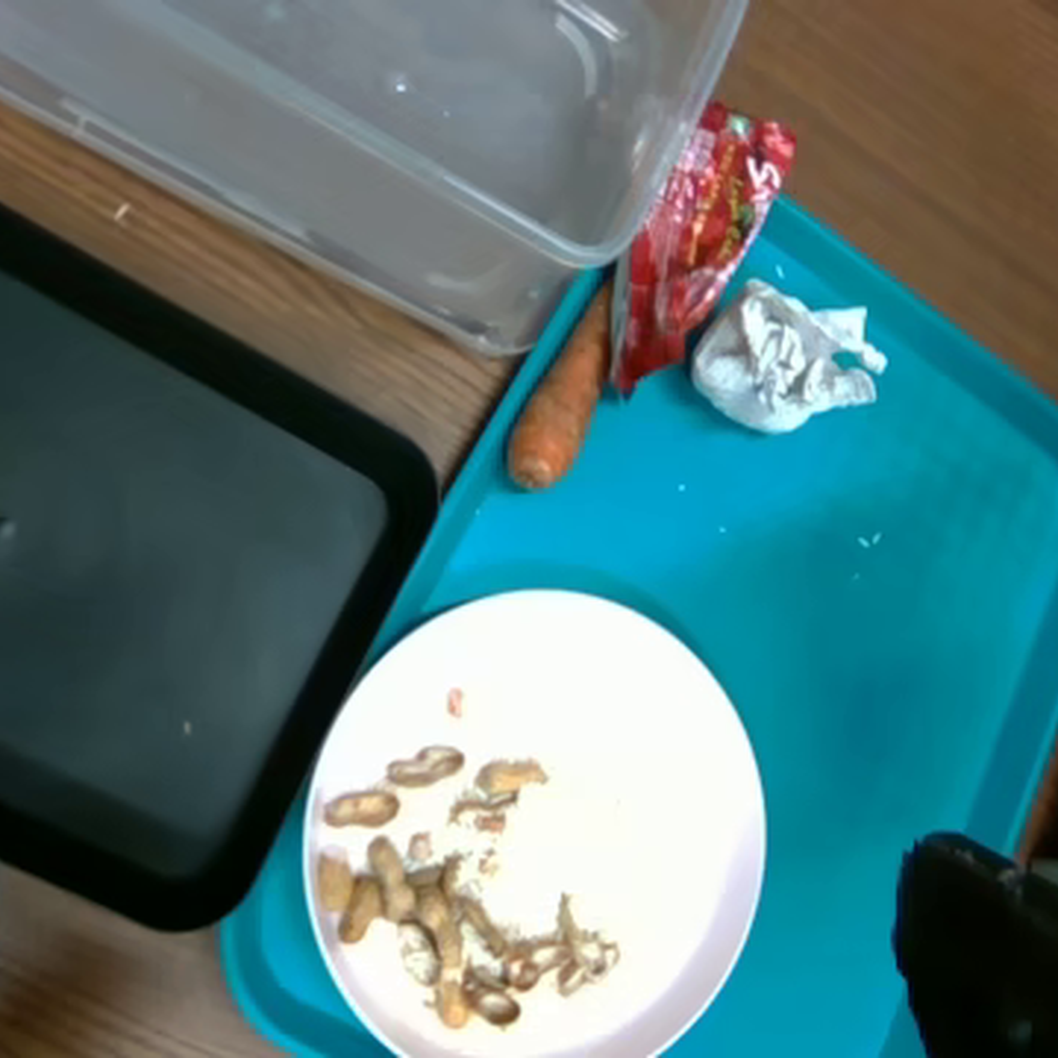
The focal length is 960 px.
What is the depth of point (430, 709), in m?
0.369
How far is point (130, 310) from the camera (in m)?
0.354
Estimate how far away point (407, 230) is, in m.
0.346
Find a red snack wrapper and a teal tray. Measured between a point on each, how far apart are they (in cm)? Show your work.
Red snack wrapper: pixel (689, 248), depth ≈ 40.5 cm
Teal tray: pixel (871, 553), depth ≈ 44.1 cm
Offset across the image ≈ 16.1 cm
Depth offset = 44.1 - 40.5 = 3.6 cm
Distance = √(offset across the image² + depth offset²) = √(16.1² + 3.6²) = 16.5 cm
